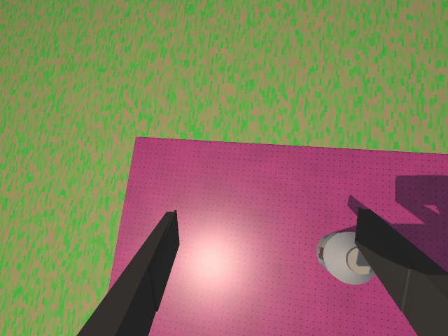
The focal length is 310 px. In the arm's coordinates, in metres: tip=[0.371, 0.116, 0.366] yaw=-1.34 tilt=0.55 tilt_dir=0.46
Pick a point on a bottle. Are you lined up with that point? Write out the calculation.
Bottle: pixel (343, 256)
Where the gripper would land: (280, 234)
Gap right in the picture ~ 0.076 m
Gap up in the picture ~ -0.030 m
Picture right, in the arm's axes = (cos(yaw), sin(yaw)) = (cos(-1.34), sin(-1.34)) = (0.229, -0.973)
Picture up, in the arm's axes = (-sin(yaw), cos(yaw)) = (0.973, 0.229)
Move = gap right * picture right + gap up * picture up = 0.076 * (0.229, -0.973) + (-0.030) * (0.973, 0.229) = (-0.012, -0.081) m
Target = tip + move = (0.371, 0.116) + (-0.012, -0.081) = (0.359, 0.035) m
Length of the move = sqrt((-0.012)**2 + (-0.081)**2) = 0.082 m
Lined up (within 0.02 m)? 0.082 >= 0.02, so no
